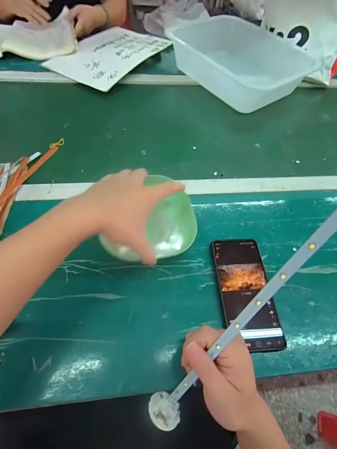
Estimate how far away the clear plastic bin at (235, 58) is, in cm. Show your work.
Opposite edges: (184, 26), (288, 95)
Real size across the view ≈ 37.5 cm
Size in pixels = √((288 - 184)² + (95 - 26)²) = 125 px
Focal length ≈ 240 px
Distance = focal length × real size / size in pixels = 240 × 37.5 / 125 = 72.0 cm
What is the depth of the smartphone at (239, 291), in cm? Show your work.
Opposite edges: (228, 239), (261, 352)
Real size across the view ≈ 17.5 cm
Size in pixels = √((261 - 228)² + (352 - 239)²) = 118 px
Distance = focal length × real size / size in pixels = 240 × 17.5 / 118 = 35.6 cm
